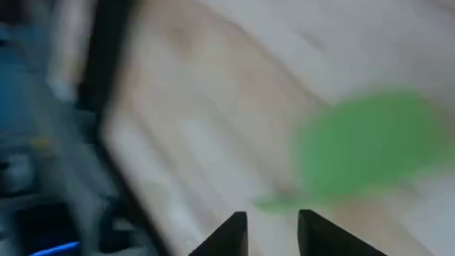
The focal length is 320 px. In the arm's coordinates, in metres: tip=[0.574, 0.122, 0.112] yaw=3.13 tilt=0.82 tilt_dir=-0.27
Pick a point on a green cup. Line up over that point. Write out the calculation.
Green cup: at (373, 147)
Where the gripper would land: (397, 180)
Gap right in the picture ≈ -0.015 m
Gap up in the picture ≈ 0.019 m
Picture right, in the arm's axes = (cos(yaw), sin(yaw)) = (cos(3.13), sin(3.13)) = (-1.000, 0.012)
Picture up, in the arm's axes = (-sin(yaw), cos(yaw)) = (-0.012, -1.000)
Move = gap right × picture right + gap up × picture up = -0.015 × (-1.000, 0.012) + 0.019 × (-0.012, -1.000) = (0.015, -0.019) m
Target = tip + move = (0.574, 0.122) + (0.015, -0.019) = (0.589, 0.103) m
Length of the move = √(0.015² + (-0.019)²) = 0.024 m
Already lined up (within 0.02 m)? 0.024 ≥ 0.02, so no
